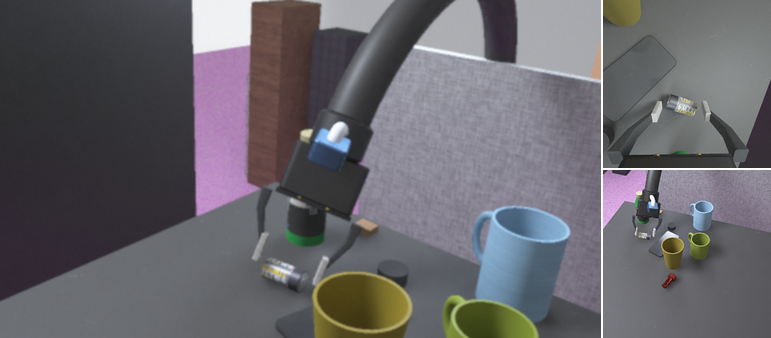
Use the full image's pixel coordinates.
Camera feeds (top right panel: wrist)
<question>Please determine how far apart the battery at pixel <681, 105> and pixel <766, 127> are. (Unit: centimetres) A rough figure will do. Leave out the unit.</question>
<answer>44</answer>
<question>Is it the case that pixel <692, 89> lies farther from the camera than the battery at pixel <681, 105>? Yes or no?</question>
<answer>Yes.</answer>
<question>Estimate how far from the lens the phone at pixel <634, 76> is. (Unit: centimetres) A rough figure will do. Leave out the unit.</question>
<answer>15</answer>
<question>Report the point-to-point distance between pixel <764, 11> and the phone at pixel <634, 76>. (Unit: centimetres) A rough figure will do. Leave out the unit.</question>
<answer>36</answer>
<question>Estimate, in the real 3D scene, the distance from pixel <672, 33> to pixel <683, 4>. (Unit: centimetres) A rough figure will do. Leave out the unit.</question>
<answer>6</answer>
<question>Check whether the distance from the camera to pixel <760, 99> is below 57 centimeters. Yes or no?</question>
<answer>Yes.</answer>
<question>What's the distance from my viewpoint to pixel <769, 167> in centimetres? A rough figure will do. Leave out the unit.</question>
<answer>33</answer>
